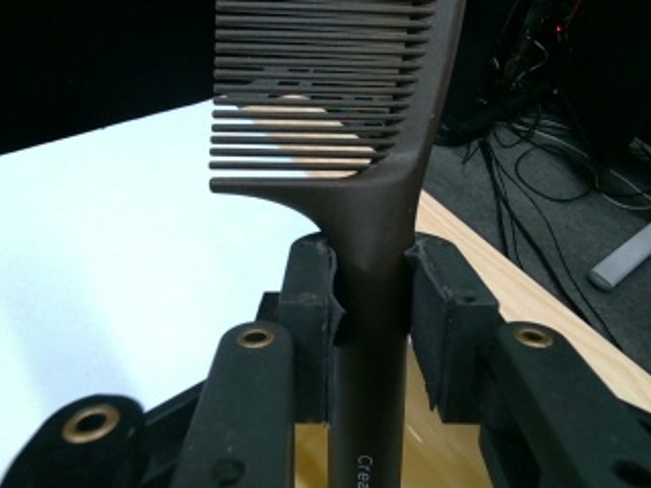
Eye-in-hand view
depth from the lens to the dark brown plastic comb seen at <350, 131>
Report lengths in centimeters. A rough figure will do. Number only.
9
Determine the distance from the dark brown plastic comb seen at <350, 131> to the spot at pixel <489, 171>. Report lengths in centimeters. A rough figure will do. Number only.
152
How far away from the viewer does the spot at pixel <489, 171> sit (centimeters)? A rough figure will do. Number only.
149
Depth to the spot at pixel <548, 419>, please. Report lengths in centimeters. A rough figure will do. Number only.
5
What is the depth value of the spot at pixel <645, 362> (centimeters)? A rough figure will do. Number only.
105
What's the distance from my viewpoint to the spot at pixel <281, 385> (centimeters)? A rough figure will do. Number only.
6
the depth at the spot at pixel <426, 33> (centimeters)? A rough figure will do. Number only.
9
